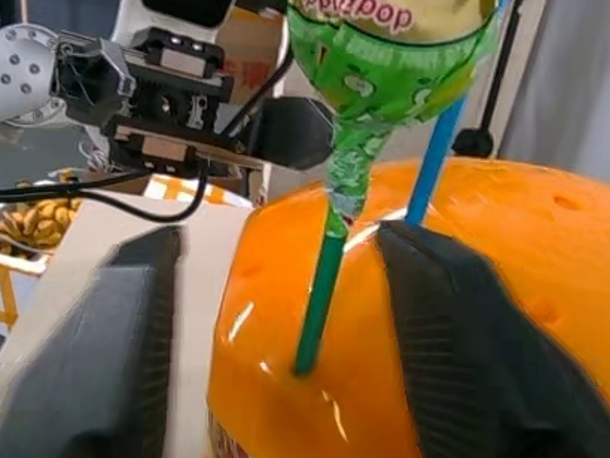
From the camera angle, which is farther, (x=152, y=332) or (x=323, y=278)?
(x=323, y=278)

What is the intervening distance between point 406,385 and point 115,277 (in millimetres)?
46

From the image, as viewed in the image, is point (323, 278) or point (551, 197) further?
point (551, 197)

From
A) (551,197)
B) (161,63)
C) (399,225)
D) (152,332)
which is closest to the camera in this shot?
(152,332)

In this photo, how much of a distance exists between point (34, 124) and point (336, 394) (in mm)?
281

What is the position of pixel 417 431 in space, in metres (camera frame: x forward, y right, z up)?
(0.087, 0.016, -0.029)

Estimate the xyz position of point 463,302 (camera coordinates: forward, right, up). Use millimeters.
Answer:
(75, 19, -9)

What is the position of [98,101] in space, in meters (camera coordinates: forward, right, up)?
(0.225, -0.082, 0.051)

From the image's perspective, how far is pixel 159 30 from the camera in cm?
25.1

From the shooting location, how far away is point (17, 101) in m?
0.31

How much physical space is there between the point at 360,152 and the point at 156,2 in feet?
0.59

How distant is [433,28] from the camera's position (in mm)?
90

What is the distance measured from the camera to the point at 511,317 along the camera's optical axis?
0.236 ft

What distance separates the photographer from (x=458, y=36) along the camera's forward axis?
0.299 ft

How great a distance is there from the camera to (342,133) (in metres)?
0.10

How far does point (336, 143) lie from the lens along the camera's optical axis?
104 millimetres

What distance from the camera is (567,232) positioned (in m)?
0.14

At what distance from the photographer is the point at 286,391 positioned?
0.391 ft

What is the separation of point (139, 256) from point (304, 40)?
0.142 feet

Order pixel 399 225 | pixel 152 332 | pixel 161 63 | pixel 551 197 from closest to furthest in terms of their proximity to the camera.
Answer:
pixel 152 332 → pixel 399 225 → pixel 551 197 → pixel 161 63

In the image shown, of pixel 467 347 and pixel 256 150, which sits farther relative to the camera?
pixel 256 150

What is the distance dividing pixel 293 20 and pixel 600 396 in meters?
0.07

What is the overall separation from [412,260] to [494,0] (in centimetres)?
4.3
